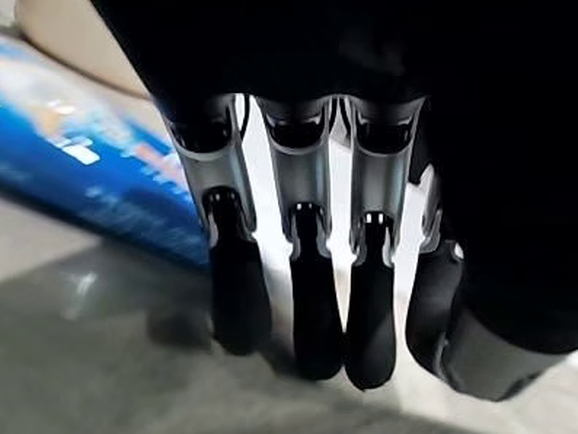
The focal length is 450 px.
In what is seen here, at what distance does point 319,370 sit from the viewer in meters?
0.143

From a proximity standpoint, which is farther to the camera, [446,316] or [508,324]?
[446,316]

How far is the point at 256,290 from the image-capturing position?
14.2cm

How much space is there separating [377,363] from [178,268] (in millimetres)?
69

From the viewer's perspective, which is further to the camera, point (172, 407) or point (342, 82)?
point (172, 407)

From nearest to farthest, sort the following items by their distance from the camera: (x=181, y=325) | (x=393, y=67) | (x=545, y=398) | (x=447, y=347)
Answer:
(x=393, y=67), (x=447, y=347), (x=181, y=325), (x=545, y=398)

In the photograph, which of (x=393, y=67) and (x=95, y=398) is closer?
(x=393, y=67)

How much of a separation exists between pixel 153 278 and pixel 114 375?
0.032 m

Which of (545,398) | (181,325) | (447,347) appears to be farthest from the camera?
(545,398)

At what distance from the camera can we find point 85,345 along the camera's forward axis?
11.2cm

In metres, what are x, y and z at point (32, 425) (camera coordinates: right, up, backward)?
(-0.053, -0.044, -0.096)

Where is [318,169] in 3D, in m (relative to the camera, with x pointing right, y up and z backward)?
(0.009, 0.014, -0.136)

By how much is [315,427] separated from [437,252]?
0.063 meters

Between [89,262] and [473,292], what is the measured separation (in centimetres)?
9.8

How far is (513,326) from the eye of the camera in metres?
0.077

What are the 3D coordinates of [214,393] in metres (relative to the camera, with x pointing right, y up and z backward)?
(-0.020, -0.048, -0.119)

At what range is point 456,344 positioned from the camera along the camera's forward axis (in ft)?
0.299

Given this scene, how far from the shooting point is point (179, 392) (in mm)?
115

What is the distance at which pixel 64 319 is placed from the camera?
11.3 centimetres

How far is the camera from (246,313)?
13.8 centimetres

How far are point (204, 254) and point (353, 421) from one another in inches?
2.76

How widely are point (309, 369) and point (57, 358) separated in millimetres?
70

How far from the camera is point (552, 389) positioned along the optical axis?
8.22 inches
